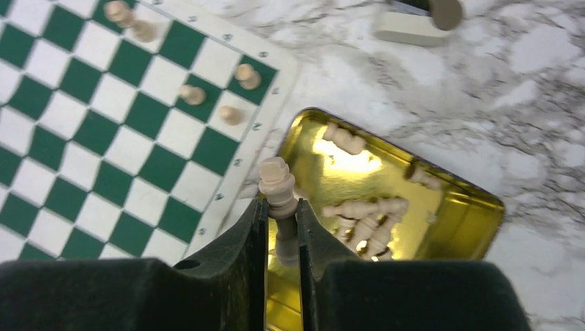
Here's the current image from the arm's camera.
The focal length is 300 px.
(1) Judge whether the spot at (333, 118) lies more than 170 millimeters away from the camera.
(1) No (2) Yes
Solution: (2)
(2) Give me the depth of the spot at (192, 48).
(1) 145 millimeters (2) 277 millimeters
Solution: (2)
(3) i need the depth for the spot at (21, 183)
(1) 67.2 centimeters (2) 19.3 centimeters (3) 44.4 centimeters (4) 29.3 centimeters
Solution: (4)
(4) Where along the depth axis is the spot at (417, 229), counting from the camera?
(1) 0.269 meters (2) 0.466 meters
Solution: (1)
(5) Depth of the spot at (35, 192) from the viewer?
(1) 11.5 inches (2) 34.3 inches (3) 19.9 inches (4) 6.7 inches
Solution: (1)
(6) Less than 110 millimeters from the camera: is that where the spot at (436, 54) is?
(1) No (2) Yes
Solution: (1)
